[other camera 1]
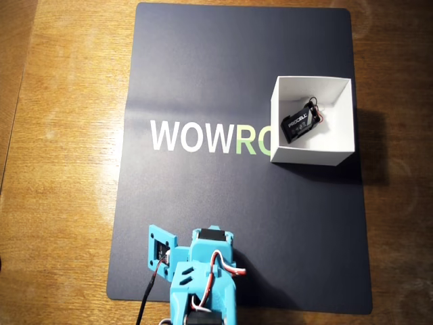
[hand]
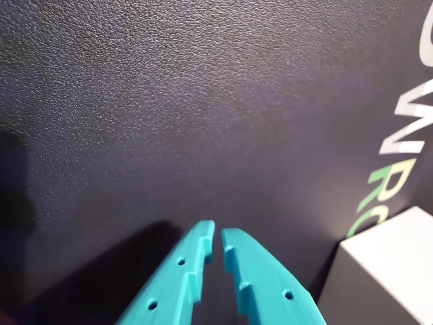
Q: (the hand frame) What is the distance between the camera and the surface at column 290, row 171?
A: 0.166 meters
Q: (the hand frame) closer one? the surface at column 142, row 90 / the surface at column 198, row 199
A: The surface at column 142, row 90
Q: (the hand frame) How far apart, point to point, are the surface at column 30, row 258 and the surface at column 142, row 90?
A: 0.101 meters
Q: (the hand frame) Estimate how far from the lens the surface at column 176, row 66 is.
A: 0.107 meters
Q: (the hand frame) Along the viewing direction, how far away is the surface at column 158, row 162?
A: 0.124 meters
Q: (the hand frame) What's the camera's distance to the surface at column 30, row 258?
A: 0.119 meters
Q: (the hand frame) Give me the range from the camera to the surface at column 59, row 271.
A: 0.129 meters
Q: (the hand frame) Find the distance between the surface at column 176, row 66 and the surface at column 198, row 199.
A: 0.076 meters
